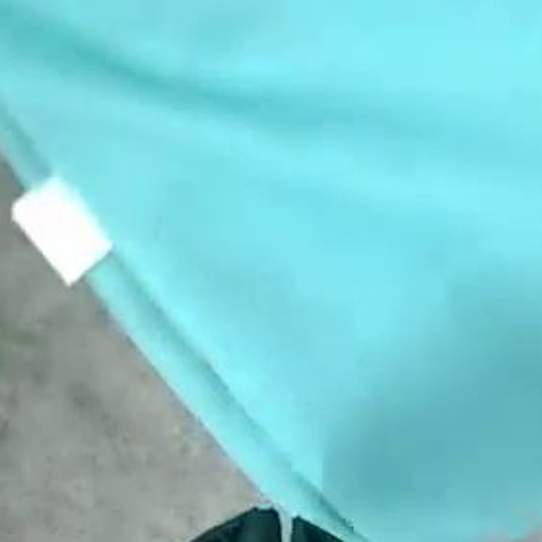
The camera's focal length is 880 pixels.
* **the white tag depth (from camera):** 16 cm.
